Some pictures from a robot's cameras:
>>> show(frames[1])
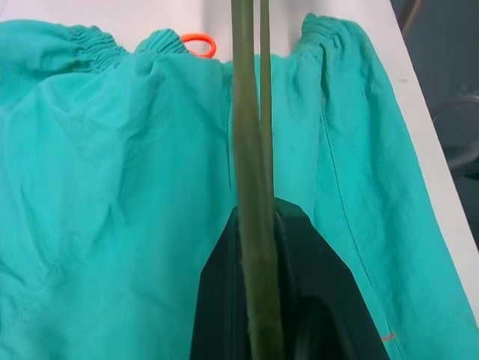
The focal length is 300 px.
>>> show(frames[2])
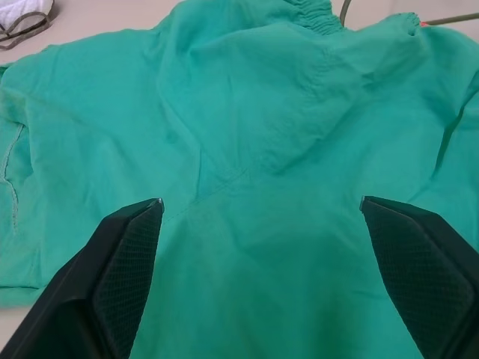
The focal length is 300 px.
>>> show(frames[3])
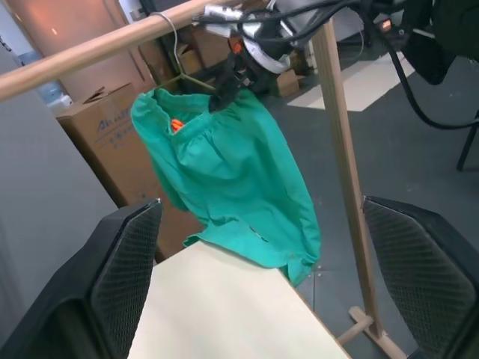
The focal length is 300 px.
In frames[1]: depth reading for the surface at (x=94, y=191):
17 cm
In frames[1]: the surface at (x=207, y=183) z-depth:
18 cm
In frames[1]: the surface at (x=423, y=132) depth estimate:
19 cm
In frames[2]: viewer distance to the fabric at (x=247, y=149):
18 cm
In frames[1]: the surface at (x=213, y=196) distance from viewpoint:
18 cm
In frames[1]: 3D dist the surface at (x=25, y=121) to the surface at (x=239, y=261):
20 cm
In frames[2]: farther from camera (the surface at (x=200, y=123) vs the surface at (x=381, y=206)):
the surface at (x=200, y=123)
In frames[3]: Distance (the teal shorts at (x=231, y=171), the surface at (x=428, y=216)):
38 cm
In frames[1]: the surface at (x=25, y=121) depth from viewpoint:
19 cm
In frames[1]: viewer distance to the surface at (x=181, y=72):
18 cm
